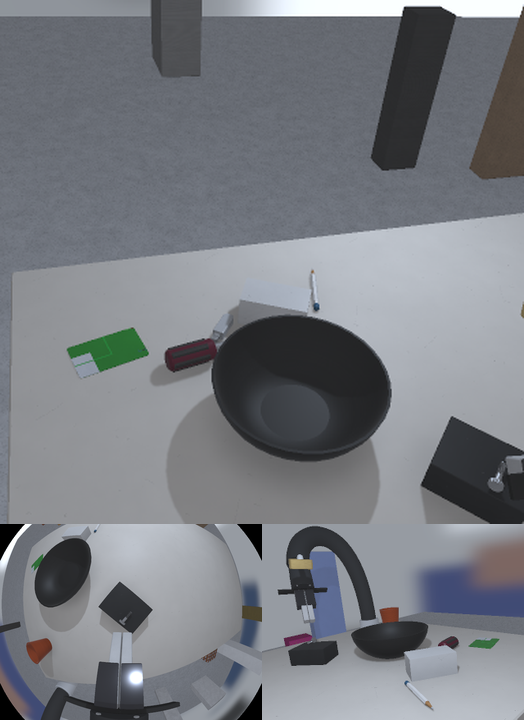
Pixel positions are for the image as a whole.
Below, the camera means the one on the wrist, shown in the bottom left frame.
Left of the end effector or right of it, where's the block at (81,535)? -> left
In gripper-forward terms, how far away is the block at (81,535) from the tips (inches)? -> around 8.1 in
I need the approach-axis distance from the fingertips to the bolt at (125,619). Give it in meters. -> around 0.051 m
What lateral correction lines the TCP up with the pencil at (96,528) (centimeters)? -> left: 10.4 cm
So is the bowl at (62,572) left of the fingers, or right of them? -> left
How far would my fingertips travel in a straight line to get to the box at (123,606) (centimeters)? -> around 7.4 cm
